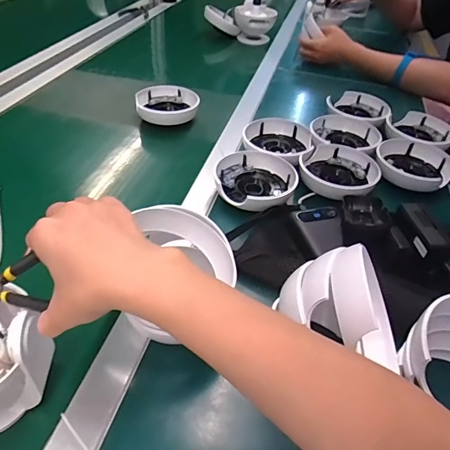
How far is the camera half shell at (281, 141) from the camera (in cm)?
63.4
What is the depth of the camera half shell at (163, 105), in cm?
73.3
